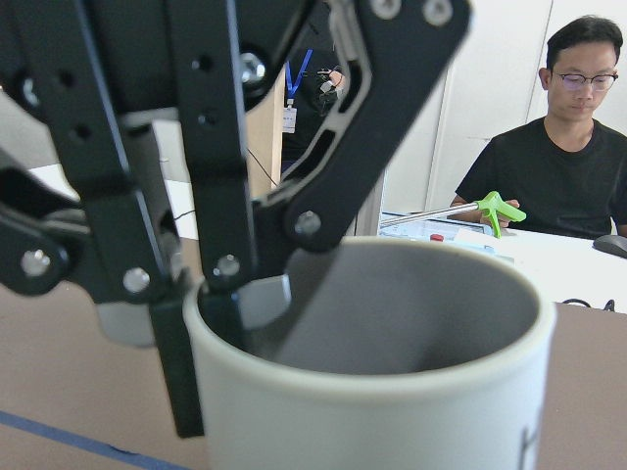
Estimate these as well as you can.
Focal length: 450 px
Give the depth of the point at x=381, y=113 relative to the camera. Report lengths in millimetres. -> It's about 94mm away.
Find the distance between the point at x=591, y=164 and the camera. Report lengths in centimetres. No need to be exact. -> Roughly 130cm.
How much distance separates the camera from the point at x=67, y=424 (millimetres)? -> 342mm or so.
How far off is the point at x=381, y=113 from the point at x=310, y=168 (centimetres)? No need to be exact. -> It comes to 2cm.
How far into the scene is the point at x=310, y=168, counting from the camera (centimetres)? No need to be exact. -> Looks like 11cm.
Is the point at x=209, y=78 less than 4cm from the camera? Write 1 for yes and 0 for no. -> 0
